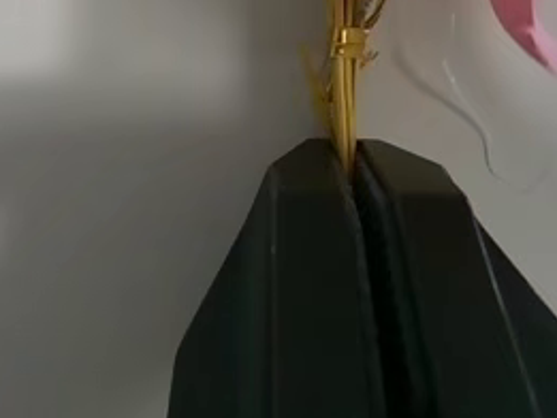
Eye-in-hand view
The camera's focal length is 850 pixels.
- Let me check the distance from the point at (536,201) to the point at (374,274). Answer in mm.
- Roughly 41 millimeters in a straight line.
- How far is the point at (494,152) from where the picture was taken? Answer in mm.
- Around 107 millimeters.
- Which is closest to the camera between the point at (374,274) and the point at (99,101)?
- The point at (374,274) is in front.
- The point at (387,9) is how far from the point at (26,295)? Answer in mm.
- Estimated: 56 millimeters.
- What is the depth value of the point at (387,9)? Answer in mm.
- About 104 millimeters.
- Depth reading at the point at (536,201)? Answer in mm.
- That's 108 millimeters.
